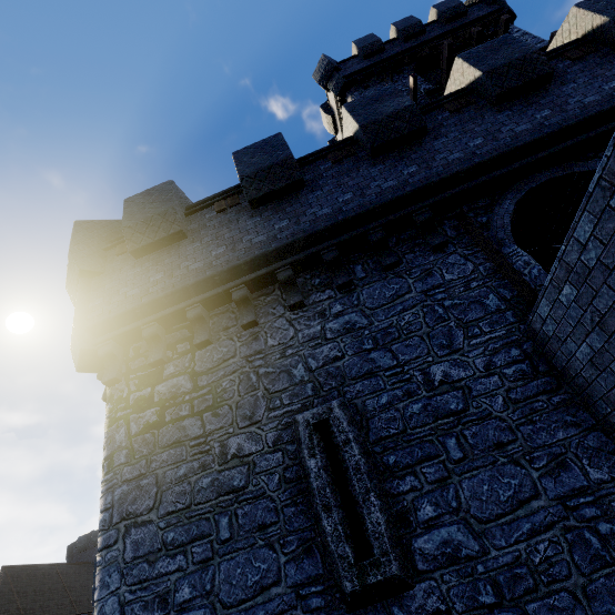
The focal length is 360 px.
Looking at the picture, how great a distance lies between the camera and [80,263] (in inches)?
328

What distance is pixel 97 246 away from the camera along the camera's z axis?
8.92 m

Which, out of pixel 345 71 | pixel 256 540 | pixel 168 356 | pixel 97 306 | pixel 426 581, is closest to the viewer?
pixel 426 581

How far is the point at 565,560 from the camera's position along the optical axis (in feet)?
13.1

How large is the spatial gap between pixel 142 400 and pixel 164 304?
1.96m

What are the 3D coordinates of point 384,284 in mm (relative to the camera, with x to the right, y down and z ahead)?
(1473, -430, 6784)

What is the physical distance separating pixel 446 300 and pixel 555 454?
9.05 feet

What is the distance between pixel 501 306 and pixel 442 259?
4.63 ft

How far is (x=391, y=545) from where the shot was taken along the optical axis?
435cm

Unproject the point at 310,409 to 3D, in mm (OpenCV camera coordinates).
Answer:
(43, 1674, 5813)

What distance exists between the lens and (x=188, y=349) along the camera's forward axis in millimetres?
7185

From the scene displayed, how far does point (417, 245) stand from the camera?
7.09m

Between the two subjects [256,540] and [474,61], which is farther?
[474,61]

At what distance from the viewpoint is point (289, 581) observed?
459 centimetres

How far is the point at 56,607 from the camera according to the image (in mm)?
35506

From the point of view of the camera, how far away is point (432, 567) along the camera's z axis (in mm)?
4281

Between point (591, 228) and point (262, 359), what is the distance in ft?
16.7

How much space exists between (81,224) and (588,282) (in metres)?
10.5

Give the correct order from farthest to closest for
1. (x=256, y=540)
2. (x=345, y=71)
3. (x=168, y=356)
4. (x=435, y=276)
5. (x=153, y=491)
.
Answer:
(x=345, y=71), (x=168, y=356), (x=435, y=276), (x=153, y=491), (x=256, y=540)

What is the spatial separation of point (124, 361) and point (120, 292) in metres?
1.58

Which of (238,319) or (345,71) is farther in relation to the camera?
(345,71)

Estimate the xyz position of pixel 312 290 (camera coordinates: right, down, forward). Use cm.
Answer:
(10, -34, 717)

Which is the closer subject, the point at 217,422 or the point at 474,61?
the point at 217,422
